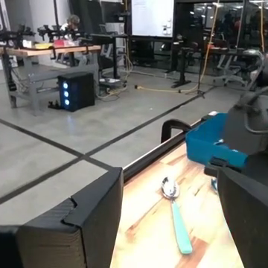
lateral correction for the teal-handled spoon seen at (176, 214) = right
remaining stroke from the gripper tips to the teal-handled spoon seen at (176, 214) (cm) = 27.3
